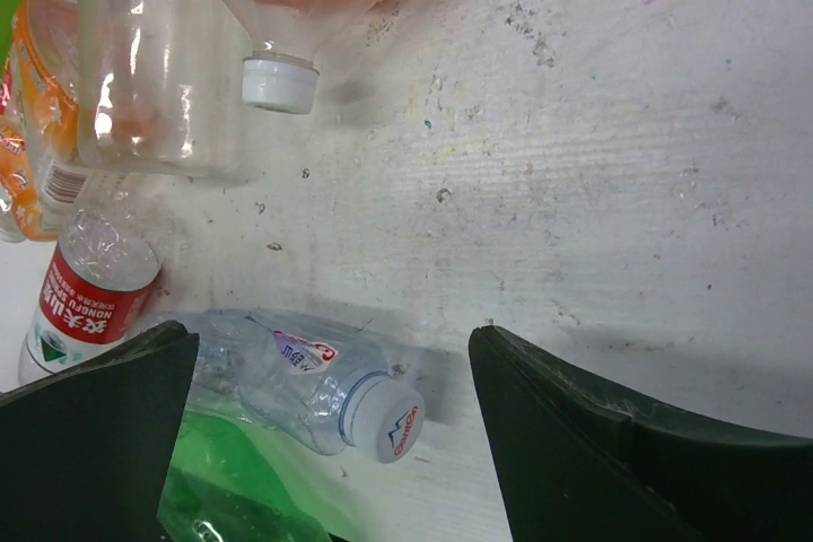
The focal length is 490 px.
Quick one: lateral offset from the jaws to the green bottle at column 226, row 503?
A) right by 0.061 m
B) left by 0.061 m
B

